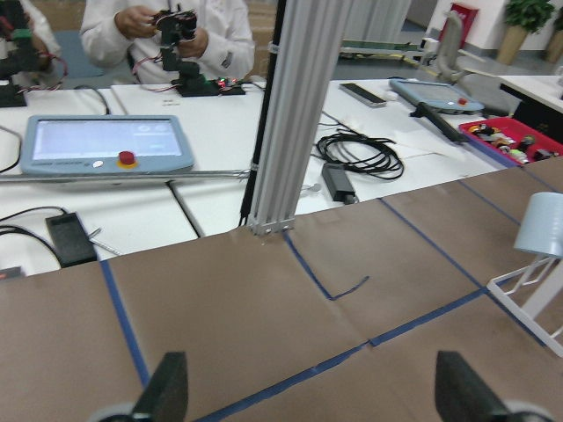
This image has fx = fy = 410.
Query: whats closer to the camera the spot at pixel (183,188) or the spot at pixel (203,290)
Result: the spot at pixel (203,290)
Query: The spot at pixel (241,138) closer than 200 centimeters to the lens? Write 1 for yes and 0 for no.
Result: 1
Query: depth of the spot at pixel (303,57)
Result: 43.3 centimeters
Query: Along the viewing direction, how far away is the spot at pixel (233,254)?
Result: 55.7 centimeters
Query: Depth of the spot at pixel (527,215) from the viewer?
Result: 56.3 centimeters
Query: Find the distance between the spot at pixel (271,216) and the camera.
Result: 57.1 centimeters
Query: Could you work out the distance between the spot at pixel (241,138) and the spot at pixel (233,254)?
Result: 47.8 centimeters
